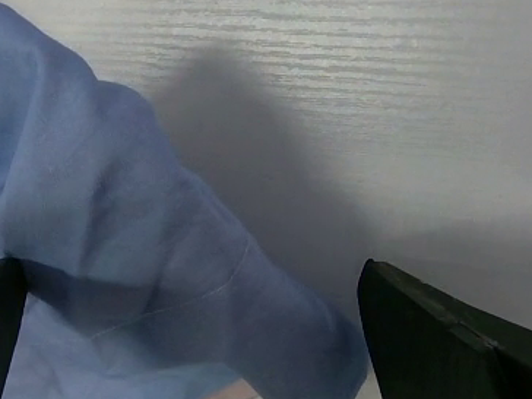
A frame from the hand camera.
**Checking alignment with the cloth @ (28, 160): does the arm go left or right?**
left

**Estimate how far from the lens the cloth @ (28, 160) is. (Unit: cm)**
12.5

